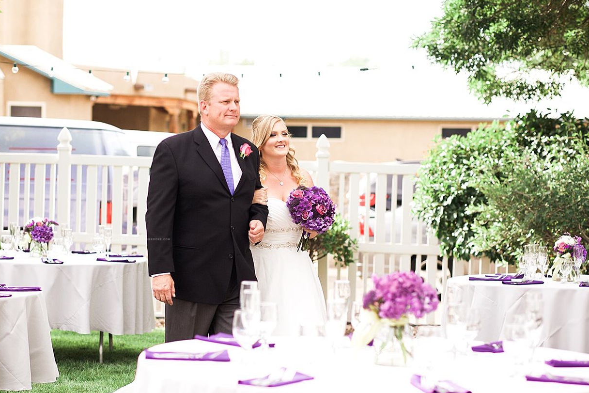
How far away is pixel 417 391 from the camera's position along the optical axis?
2350mm

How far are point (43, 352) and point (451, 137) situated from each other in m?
5.26

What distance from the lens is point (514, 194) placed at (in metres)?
7.51

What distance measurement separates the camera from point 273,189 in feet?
15.6

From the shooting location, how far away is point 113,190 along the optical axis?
939 centimetres

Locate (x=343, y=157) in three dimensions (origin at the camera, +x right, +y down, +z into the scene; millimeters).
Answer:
(1269, -1013, 22014)

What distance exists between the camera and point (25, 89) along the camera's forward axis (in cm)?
1795

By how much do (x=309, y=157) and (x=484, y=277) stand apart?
15.8 m

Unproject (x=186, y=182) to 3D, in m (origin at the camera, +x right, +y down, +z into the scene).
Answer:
(-0.50, -0.07, 3.95)

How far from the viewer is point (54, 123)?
43.0 ft

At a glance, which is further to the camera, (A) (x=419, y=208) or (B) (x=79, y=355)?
(A) (x=419, y=208)

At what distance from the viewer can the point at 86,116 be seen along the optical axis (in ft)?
61.3

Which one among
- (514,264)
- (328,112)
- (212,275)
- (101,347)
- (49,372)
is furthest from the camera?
(328,112)

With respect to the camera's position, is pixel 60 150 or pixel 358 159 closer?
pixel 60 150

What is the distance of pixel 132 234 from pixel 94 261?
277 cm

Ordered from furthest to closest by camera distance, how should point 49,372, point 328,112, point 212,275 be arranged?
1. point 328,112
2. point 49,372
3. point 212,275

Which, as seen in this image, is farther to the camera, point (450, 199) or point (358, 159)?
point (358, 159)

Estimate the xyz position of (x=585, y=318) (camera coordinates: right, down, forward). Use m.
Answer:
(1.86, 0.78, 5.47)

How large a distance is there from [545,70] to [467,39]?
1.53 meters

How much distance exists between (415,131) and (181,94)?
238 inches

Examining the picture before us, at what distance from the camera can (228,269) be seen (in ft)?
13.1

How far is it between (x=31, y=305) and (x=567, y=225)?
451 centimetres

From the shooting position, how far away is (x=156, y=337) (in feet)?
28.3
